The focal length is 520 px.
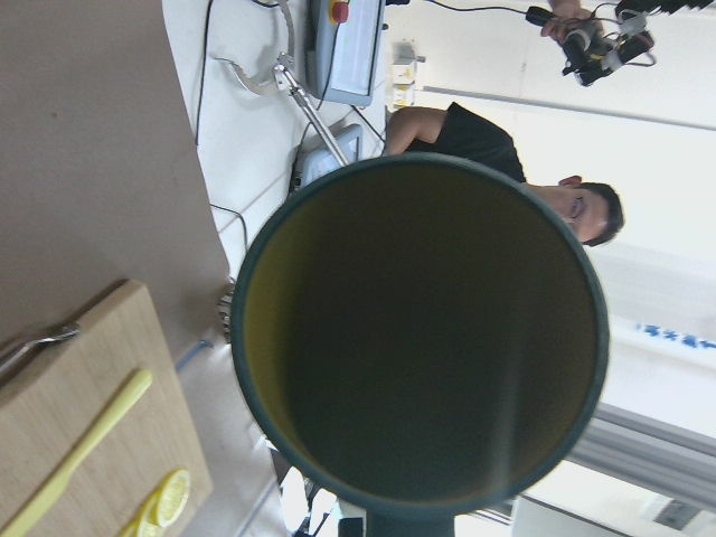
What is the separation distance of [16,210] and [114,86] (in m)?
0.106

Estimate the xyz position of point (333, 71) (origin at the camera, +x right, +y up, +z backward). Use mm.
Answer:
(-35, 285, -740)

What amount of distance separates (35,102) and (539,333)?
0.312 m

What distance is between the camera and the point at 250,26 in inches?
24.62

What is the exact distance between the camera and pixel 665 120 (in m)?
2.091

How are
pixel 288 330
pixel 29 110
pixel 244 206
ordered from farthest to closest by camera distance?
pixel 244 206, pixel 29 110, pixel 288 330

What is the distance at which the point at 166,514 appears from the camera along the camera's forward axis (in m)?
0.479

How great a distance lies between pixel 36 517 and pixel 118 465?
2.80 inches

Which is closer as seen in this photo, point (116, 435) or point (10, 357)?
point (10, 357)

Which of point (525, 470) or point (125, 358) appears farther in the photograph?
point (125, 358)

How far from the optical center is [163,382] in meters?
0.443

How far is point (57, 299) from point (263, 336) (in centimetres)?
27.7

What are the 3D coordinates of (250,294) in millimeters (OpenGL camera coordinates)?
(-25, -5, -121)

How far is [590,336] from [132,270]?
0.353 metres

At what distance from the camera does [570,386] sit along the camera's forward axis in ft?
0.410

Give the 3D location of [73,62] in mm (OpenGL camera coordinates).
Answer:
(-176, 129, -320)

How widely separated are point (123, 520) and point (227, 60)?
1.548ft

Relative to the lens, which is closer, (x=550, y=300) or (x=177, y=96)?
(x=550, y=300)

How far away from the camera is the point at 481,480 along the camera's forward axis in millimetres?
128

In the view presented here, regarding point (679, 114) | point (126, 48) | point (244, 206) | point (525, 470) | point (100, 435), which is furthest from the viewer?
point (679, 114)

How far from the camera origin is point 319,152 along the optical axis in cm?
79.6

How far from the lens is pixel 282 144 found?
28.59 inches

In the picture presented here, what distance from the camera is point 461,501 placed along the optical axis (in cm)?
11.7
